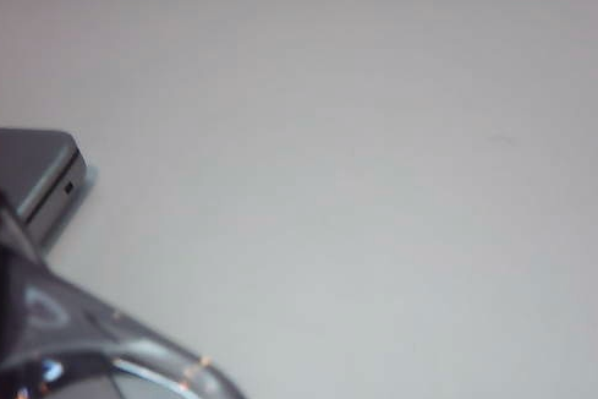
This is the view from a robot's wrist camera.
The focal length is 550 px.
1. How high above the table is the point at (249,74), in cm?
~0.0cm
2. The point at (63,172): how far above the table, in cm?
~1.8cm
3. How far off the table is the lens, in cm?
~14.5cm
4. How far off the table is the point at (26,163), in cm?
~2.0cm
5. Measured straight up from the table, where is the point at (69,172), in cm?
~1.5cm
